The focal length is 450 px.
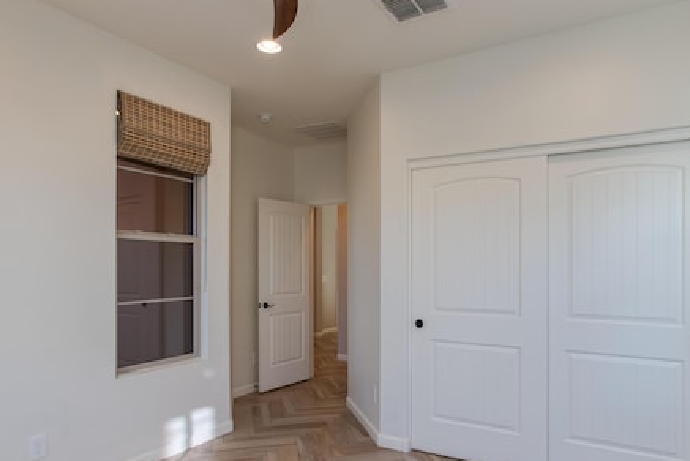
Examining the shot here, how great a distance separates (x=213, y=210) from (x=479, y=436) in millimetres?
2415

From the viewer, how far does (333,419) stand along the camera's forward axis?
365 centimetres

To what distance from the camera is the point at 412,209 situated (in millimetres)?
3092

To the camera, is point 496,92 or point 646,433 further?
point 496,92

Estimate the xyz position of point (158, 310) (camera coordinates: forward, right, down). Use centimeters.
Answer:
(309, -127, 55)

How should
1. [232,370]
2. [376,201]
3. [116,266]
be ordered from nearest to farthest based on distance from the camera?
1. [116,266]
2. [376,201]
3. [232,370]

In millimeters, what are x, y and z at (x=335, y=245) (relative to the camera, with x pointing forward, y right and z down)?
(7542, -146, 272)

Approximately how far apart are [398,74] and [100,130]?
191cm

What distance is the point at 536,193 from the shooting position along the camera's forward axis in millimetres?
2698

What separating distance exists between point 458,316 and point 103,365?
2.19 meters

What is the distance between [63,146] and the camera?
254cm

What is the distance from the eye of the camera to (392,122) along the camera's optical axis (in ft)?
10.4

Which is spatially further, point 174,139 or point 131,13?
point 174,139

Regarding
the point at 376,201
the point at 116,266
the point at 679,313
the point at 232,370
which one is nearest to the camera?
the point at 679,313

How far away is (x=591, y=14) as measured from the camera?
8.16 feet

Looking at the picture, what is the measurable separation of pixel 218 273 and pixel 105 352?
0.94 m

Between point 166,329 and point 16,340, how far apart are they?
3.13 ft

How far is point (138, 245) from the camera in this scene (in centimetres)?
298

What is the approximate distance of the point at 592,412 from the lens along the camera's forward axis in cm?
247

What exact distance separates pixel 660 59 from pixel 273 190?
11.6ft

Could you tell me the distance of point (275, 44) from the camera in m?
2.86

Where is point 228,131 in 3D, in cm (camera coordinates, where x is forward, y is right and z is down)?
(352, -88, -74)

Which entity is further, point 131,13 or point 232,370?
point 232,370
